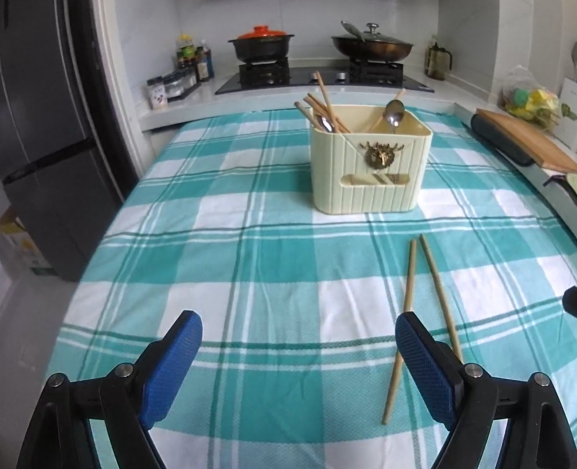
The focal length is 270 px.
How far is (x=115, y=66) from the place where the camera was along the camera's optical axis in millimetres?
540

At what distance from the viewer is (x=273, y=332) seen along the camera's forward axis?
0.835 ft

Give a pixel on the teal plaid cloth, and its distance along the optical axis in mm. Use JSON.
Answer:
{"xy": [256, 267], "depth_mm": 319}

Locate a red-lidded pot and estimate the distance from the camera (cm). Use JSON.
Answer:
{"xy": [261, 42], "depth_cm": 76.6}

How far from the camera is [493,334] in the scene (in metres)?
0.22

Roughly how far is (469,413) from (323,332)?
20.8cm

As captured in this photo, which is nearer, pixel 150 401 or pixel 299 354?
pixel 150 401

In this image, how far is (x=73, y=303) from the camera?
28.5 cm

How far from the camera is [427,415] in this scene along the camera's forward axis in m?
0.17

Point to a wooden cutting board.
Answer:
(526,140)

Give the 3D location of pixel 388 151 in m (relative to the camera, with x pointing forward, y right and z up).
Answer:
(0.304, 0.122, 0.103)

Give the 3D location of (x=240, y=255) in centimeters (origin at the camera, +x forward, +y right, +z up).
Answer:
(33.3, -6.0, -2.6)

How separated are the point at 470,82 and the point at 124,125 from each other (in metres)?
1.30

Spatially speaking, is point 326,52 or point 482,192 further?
point 326,52

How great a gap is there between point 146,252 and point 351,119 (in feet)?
1.22

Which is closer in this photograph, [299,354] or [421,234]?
[299,354]

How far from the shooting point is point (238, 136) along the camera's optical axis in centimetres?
61.7

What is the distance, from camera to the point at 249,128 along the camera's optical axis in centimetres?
64.4

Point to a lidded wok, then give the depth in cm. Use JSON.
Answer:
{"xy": [372, 45], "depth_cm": 71.9}

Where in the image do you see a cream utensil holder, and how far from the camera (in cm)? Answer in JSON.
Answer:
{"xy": [370, 162], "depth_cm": 31.8}

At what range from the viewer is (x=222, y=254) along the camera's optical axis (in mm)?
337

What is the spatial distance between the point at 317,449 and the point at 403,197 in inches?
12.93

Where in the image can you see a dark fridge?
[38,127]
